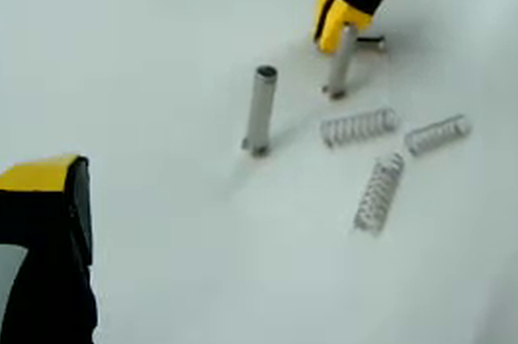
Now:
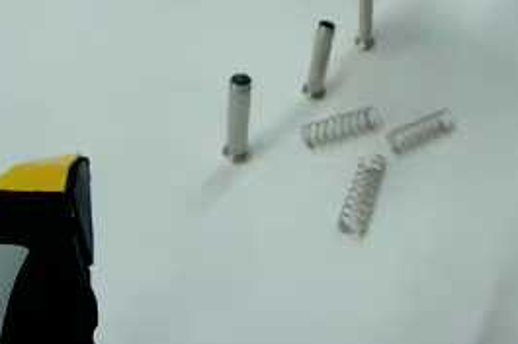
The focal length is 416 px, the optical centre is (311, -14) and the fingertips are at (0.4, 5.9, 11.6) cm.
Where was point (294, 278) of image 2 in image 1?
[307, 273]
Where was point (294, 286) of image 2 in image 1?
[307, 280]
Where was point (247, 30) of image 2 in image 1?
[262, 30]
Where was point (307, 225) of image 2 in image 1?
[321, 222]
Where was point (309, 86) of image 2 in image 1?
[329, 87]
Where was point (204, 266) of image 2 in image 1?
[217, 259]
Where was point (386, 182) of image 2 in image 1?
[402, 182]
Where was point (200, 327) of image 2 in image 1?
[209, 321]
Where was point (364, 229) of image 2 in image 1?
[380, 226]
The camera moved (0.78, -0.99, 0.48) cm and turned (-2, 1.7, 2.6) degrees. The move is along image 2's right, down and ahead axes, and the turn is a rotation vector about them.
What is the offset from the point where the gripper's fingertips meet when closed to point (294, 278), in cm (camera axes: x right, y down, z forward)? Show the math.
In image 1: (307, 273)
Lens distortion: too large to triangulate
Depth ≈ 16.2 cm
Right of the camera ≈ -0.8 cm
Down from the camera ≈ 13.9 cm
From the fingertips = (right, down, depth) − fingertips = (-0.8, 13.9, 16.2) − (0.4, 5.9, 11.6) = (-1.2, 8.0, 4.6) cm
Between the fingers? no
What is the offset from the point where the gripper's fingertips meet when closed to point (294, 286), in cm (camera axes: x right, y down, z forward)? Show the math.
In image 1: (307, 280)
Lens distortion: too large to triangulate
Depth ≈ 15.8 cm
Right of the camera ≈ -0.8 cm
Down from the camera ≈ 14.1 cm
From the fingertips = (right, down, depth) − fingertips = (-0.8, 14.1, 15.8) − (0.4, 5.9, 11.6) = (-1.2, 8.2, 4.2) cm
Between the fingers? no
